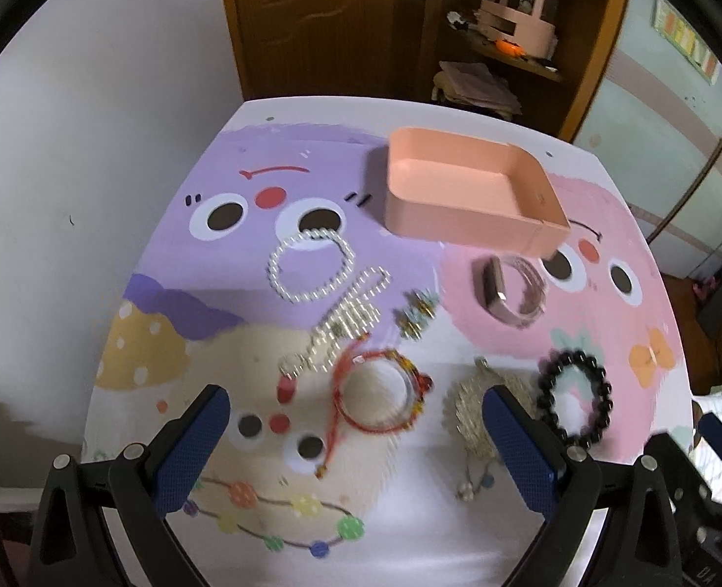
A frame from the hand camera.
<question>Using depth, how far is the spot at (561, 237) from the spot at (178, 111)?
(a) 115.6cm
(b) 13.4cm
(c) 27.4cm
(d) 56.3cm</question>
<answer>a</answer>
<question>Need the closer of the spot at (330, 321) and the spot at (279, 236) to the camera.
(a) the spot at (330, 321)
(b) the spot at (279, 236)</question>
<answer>a</answer>
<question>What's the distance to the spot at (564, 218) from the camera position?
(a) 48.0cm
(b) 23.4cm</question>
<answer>b</answer>
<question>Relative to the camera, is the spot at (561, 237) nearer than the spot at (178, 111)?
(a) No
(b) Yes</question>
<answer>b</answer>
